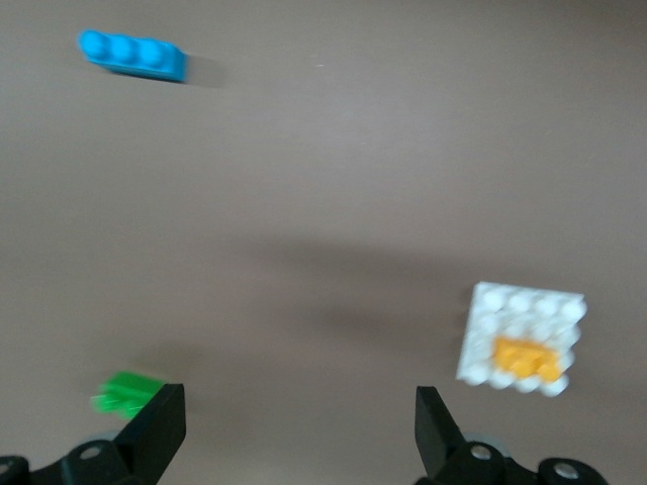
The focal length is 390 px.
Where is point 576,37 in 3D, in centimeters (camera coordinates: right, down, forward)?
(27.5, -23.0, 42.7)

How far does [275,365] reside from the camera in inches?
20.53

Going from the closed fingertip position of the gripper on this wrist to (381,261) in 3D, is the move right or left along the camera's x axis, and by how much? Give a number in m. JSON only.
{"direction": "right", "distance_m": 0.078}

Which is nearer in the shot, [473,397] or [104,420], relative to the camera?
[473,397]

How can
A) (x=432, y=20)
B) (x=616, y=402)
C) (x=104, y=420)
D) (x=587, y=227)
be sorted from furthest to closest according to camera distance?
1. (x=104, y=420)
2. (x=616, y=402)
3. (x=587, y=227)
4. (x=432, y=20)

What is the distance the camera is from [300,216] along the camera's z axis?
483mm

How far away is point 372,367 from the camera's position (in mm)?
513

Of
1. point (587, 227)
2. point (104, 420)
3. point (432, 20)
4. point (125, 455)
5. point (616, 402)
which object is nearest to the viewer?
point (125, 455)

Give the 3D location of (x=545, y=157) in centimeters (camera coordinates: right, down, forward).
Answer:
(25.4, -10.4, 45.2)

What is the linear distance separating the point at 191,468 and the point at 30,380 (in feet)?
0.85

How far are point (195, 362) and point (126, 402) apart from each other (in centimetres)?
9.4

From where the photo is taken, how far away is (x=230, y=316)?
513 millimetres

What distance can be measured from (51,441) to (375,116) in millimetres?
643

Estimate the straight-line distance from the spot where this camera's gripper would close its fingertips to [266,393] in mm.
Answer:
398

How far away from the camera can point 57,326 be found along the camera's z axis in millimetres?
533

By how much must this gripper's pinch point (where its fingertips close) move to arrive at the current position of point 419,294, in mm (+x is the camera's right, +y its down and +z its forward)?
(126, -2, 328)

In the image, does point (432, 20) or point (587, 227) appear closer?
point (432, 20)

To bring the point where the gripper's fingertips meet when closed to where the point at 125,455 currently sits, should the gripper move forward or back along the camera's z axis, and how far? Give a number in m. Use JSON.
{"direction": "back", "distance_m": 0.054}

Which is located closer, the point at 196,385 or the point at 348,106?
the point at 348,106

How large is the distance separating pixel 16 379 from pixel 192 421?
0.26m

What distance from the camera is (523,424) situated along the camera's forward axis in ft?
1.69

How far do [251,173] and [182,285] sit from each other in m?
0.17

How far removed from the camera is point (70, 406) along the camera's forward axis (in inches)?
21.86

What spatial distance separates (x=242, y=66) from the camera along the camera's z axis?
0.46 metres

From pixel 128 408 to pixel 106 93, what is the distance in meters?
0.39

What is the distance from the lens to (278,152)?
1.542 ft

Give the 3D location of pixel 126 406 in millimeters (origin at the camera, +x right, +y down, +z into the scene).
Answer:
(-253, 202, 492)
